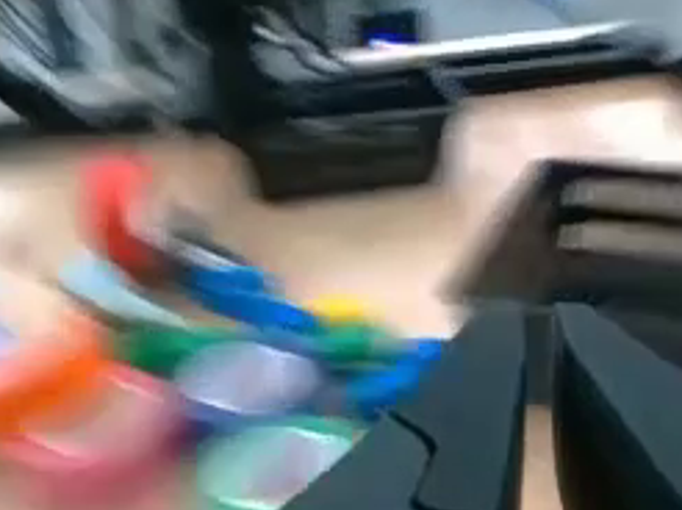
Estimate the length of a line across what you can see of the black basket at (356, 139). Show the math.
Actual size ≈ 13.1 cm
Edges: (243, 148), (449, 121)
Apparent size = √((449 - 243)² + (148 - 121)²) = 208 px
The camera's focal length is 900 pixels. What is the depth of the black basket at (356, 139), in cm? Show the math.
Distance = focal length × actual size / apparent size = 900 × 13.1 / 208 = 56.7 cm
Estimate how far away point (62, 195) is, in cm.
61.3
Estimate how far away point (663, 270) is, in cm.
47.4
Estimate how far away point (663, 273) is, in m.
0.472
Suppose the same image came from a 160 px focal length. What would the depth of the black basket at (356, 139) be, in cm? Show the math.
Distance = focal length × actual size / apparent size = 160 × 13.1 / 208 = 10.1 cm
